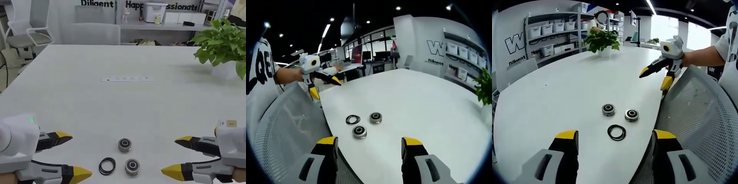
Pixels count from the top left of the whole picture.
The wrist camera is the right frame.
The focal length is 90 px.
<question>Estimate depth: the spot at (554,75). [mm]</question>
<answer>Roughly 586 mm</answer>
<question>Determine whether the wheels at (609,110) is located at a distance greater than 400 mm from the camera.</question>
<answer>No</answer>
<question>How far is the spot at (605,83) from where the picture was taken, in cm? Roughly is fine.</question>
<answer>Roughly 47 cm</answer>
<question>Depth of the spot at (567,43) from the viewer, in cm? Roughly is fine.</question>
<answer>Roughly 231 cm</answer>
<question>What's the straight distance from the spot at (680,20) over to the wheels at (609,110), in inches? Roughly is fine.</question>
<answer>Roughly 234 in</answer>
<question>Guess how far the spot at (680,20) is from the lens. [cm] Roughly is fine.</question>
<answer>Roughly 301 cm</answer>
